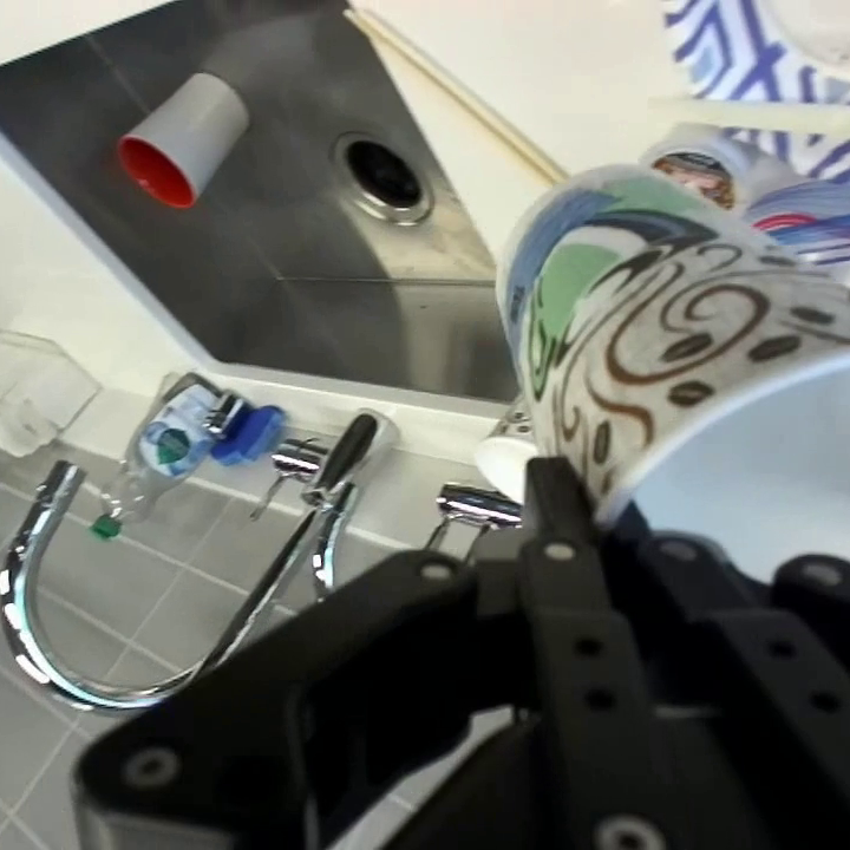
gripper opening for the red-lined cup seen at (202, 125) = 0.081 m.
